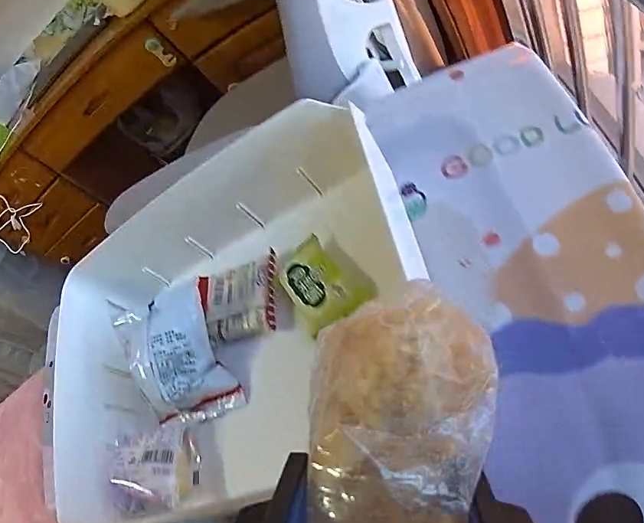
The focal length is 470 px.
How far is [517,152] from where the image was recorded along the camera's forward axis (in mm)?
313

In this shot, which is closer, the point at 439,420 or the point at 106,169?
the point at 439,420

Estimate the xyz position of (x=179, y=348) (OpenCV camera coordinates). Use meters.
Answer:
(-0.105, 0.060, 0.328)

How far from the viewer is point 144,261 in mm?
417

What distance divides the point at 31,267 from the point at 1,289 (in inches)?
5.31

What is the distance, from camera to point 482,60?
37.5 centimetres

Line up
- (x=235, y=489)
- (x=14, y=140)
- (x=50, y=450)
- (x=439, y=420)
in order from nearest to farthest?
(x=439, y=420), (x=235, y=489), (x=50, y=450), (x=14, y=140)

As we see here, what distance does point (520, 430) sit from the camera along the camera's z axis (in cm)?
23.1

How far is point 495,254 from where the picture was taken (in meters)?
0.288

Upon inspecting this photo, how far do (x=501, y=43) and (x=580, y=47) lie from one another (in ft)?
1.022

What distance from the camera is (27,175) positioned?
1.107 meters

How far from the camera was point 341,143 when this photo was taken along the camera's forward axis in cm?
34.9

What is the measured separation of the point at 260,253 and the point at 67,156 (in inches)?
39.39

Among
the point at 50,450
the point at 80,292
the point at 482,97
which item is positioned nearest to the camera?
the point at 482,97

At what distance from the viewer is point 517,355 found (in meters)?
0.252

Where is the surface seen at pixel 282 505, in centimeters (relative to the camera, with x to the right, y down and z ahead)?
(-0.9, 4.8, 8.4)

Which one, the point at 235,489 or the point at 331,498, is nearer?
the point at 331,498

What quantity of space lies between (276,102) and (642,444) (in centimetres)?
80.4

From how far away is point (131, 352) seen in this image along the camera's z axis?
0.340 m

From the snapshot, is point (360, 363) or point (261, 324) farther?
point (261, 324)

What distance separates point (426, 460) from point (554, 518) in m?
0.174

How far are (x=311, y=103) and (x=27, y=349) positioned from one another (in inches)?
70.64

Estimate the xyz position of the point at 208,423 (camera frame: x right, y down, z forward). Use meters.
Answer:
(-0.092, 0.124, 0.346)
